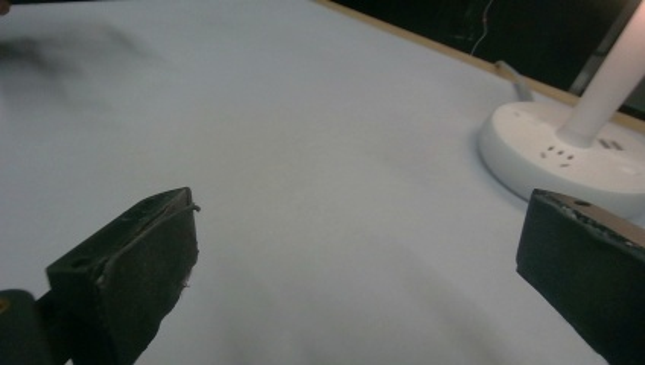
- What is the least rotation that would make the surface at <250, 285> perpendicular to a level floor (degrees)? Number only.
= 90
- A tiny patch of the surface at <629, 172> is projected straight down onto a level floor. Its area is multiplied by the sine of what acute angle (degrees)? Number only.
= 90
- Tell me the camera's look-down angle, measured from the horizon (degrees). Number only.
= 42
